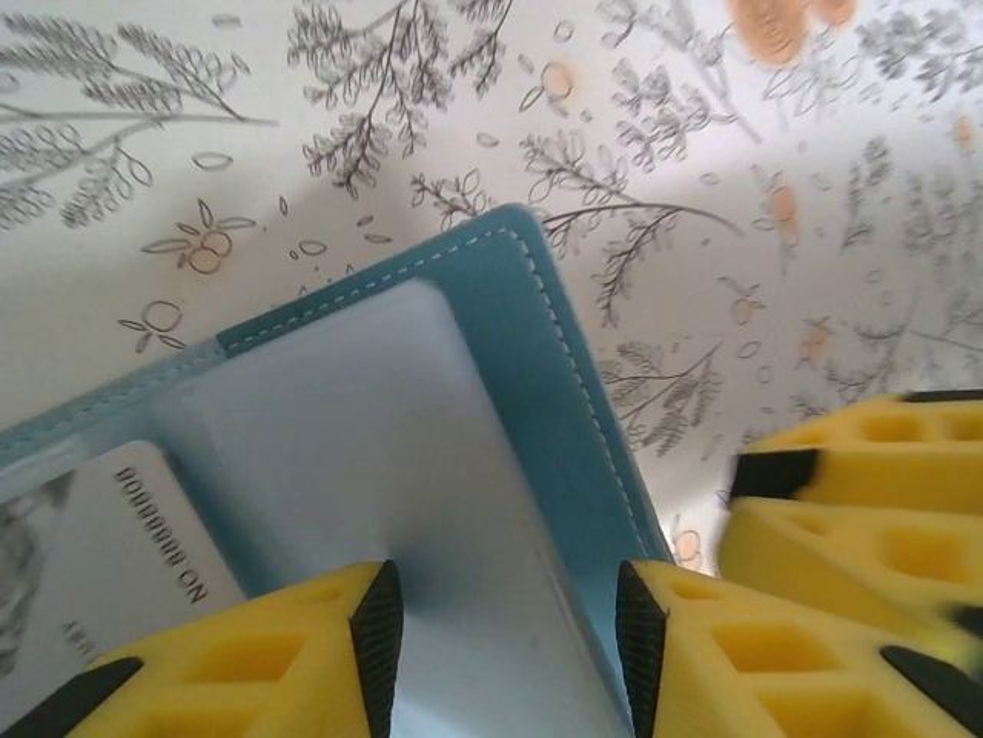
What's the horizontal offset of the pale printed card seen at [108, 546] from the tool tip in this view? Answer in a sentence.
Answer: It comes to 6.2cm left.
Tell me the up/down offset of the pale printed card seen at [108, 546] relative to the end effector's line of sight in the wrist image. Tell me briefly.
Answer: Looks like 0.7cm up.
